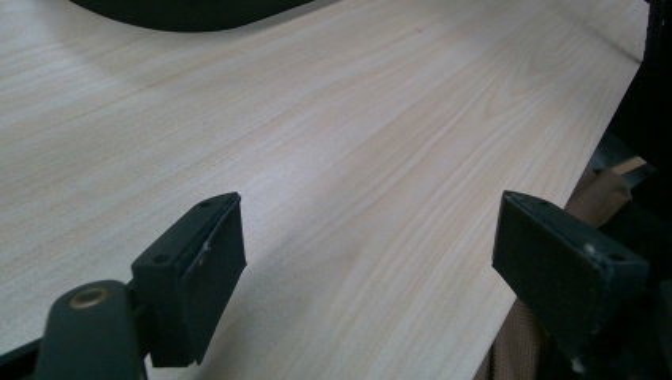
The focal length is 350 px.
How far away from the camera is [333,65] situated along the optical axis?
204 millimetres

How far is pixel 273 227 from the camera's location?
0.480 feet

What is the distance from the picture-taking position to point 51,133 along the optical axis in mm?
136

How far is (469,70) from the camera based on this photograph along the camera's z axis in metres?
0.25

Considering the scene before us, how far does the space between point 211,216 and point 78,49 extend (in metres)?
0.14

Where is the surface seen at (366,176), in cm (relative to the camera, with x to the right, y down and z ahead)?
(1.5, -0.7, 17.3)

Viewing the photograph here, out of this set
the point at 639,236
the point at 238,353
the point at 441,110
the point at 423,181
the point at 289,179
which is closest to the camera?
the point at 238,353

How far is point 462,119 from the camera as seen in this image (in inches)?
8.53

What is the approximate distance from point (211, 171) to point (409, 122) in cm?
11.4

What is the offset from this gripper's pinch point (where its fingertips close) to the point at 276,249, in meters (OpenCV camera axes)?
(-0.034, 0.017, 0.029)

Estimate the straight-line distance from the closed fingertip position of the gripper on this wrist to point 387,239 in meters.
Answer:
0.05

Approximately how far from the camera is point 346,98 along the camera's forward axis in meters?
0.20

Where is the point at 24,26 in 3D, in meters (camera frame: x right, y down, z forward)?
(-0.141, -0.074, 0.155)

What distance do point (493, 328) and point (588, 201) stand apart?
0.666 ft

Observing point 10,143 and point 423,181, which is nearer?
point 10,143

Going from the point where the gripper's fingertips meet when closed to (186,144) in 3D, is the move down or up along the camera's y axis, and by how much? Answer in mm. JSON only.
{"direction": "up", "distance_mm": 28}

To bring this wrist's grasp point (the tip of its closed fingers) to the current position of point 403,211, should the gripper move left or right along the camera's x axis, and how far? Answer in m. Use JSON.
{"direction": "right", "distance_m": 0.023}

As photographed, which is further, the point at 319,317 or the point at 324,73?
the point at 324,73

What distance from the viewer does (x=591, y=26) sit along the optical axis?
0.35 metres

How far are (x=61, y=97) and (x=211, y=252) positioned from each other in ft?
0.41

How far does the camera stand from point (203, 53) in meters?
0.18

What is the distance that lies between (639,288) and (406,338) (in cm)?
9.2

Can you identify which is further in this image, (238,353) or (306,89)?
(306,89)

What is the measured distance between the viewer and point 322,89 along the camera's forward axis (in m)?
0.19

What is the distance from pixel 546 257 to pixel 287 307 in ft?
0.30

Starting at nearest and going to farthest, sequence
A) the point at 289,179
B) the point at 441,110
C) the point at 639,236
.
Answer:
1. the point at 289,179
2. the point at 441,110
3. the point at 639,236

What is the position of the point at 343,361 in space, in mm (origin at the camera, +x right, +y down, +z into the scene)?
(3, 65, 129)
